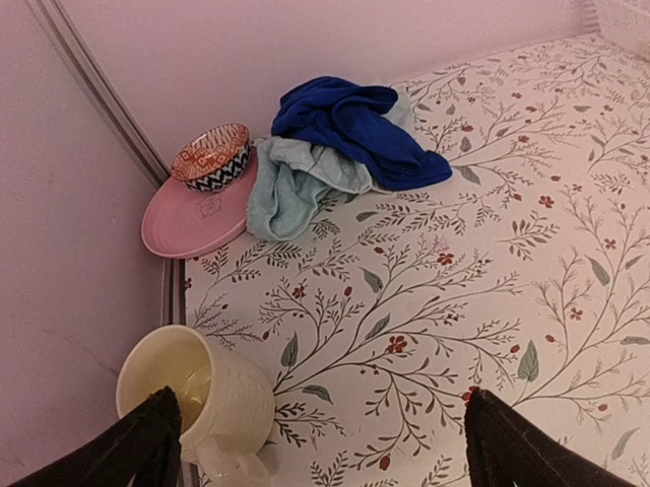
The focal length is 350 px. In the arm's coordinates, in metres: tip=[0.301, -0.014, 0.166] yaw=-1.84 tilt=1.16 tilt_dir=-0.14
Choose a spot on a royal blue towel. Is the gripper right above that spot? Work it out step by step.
Royal blue towel: at (330, 112)
Where the gripper would land: (386, 451)
Gap right in the picture ≈ -0.016 m
Gap up in the picture ≈ 0.321 m
Picture right, in the arm's axes = (cos(yaw), sin(yaw)) = (cos(-1.84), sin(-1.84)) = (-0.266, -0.964)
Picture up, in the arm's axes = (-sin(yaw), cos(yaw)) = (0.964, -0.266)
Move = gap right × picture right + gap up × picture up = -0.016 × (-0.266, -0.964) + 0.321 × (0.964, -0.266) = (0.314, -0.070) m
Goal = tip + move = (0.301, -0.014) + (0.314, -0.070) = (0.615, -0.084) m
Distance to move = √(0.314² + (-0.070)²) = 0.322 m
Lined up (within 0.02 m)? 0.322 ≥ 0.02, so no
